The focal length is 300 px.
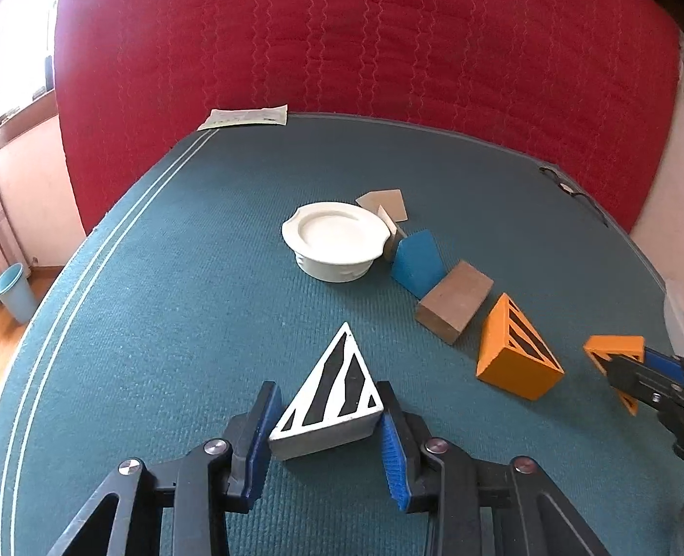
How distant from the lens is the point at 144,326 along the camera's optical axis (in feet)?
0.465

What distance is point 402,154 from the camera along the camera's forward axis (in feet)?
1.232

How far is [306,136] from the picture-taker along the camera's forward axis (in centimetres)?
39.3

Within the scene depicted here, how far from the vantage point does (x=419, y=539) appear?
82 millimetres

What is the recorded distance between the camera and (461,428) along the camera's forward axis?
121 mm

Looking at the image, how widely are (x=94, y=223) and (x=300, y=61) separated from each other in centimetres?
67.0

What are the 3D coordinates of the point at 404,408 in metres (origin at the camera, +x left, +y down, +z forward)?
(-0.029, 0.059, 0.127)

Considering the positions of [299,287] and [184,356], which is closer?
[184,356]

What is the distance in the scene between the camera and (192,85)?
0.455 meters

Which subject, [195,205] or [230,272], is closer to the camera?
[230,272]

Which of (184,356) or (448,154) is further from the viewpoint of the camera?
(448,154)

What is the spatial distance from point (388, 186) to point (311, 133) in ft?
0.610

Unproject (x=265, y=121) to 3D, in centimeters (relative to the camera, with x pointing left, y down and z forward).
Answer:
(12.0, -26.0, 43.3)

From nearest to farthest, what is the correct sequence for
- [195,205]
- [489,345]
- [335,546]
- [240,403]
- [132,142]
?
[335,546] → [240,403] → [489,345] → [195,205] → [132,142]

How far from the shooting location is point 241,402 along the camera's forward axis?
0.393 feet

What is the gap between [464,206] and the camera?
28.7cm

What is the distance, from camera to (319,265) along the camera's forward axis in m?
0.167

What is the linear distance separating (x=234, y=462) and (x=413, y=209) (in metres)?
0.245

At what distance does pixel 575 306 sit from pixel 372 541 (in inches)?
9.25

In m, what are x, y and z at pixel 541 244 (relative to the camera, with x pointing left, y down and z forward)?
(-0.206, -0.040, 0.260)

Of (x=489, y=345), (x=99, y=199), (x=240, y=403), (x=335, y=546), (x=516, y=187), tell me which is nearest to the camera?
(x=335, y=546)

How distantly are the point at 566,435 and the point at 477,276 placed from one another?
0.116 metres

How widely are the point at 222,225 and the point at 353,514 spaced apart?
20.7 centimetres
